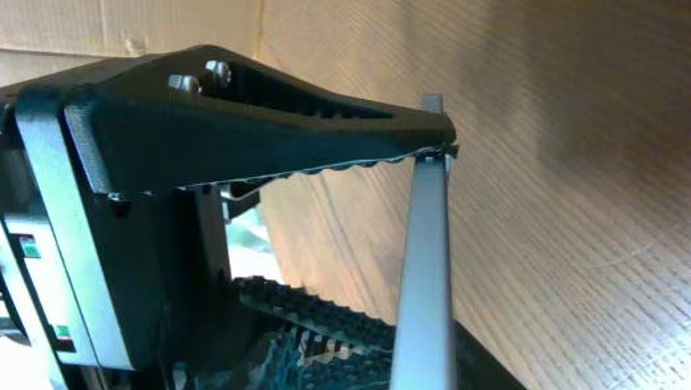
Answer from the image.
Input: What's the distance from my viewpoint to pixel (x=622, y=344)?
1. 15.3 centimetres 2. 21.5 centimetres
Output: 1
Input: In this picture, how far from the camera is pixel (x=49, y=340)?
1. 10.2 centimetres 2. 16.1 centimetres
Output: 1
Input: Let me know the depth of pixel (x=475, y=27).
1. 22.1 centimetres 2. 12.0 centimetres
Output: 1
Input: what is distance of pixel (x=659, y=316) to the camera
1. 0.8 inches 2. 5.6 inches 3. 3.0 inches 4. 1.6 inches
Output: 2
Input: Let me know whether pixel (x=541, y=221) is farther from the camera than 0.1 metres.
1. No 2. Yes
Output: 2
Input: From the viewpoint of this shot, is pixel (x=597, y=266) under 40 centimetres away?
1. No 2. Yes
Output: 2
